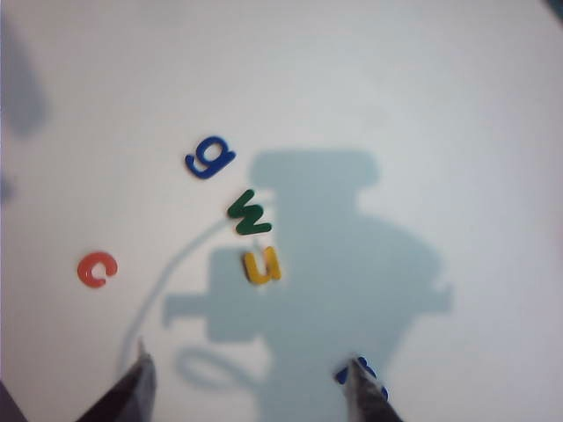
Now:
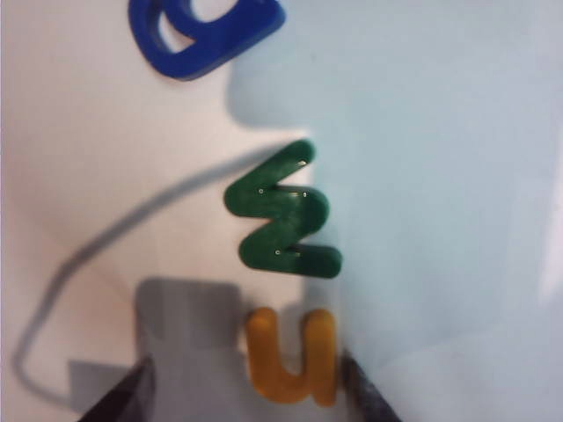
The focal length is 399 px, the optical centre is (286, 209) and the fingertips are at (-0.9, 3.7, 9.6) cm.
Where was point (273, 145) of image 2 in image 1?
[239, 193]
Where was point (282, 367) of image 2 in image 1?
[259, 272]
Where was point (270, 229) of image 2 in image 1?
[245, 220]
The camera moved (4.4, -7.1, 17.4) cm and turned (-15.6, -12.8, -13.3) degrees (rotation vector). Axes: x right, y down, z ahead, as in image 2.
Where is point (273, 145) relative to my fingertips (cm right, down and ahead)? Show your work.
Same point in image 1: (239, 193)
Lens distortion: small
Without the rotation = (239, 193) rotated by (15.6, 12.8, 13.3) degrees = (347, 80)
Disparity in x = 347 - 273 = 74 px
Pixels from centre = 347 - 286 = 61 px
Depth = (focal length * move right - pixels from centre * move ahead) / disparity = (399 * 4.4 - 61 * 17.4) / 74 = (1755.6 - 1061.4) / 74 = 694.2 / 74 = 9.4 cm
Right of the camera = (x - centre x) * depth / focal length = (273 - 286) * 9.4 / 399 = -0.3 cm
Down from the camera = (y - centre y) * depth / focal length = (145 - 209) * 9.4 / 399 = -1.5 cm
From the fingertips = (right, down, depth) - fingertips = (-0.3, -1.5, 9.4) - (-0.9, 3.7, 9.6) = (0.6, -5.2, -0.2) cm
Would closing now pinch that exact spot? no
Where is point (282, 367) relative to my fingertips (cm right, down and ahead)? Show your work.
Same point in image 1: (259, 272)
Lens distortion: small
Without the rotation = (259, 272) rotated by (15.6, 12.8, 13.3) degrees = (347, 166)
Disparity in y = 166 - 367 = -201 px
Pixels from centre = 166 - 209 = -43 px
Depth = (focal length * move down - pixels from centre * move ahead) / disparity = (399 * (-7.1) - (-43) * 17.4) / (-201) = (-2832.9 - (-748.2)) / (-201) = -2084.7 / (-201) = 10.4 cm
Right of the camera = (x - centre x) * depth / focal length = (282 - 286) * 10.4 / 399 = -0.1 cm
Down from the camera = (y - centre y) * depth / focal length = (367 - 209) * 10.4 / 399 = 4.1 cm
From the fingertips = (right, down, depth) - fingertips = (-0.1, 4.1, 10.4) - (-0.9, 3.7, 9.6) = (0.8, 0.4, 0.8) cm
Would closing now pinch that exact spot? yes
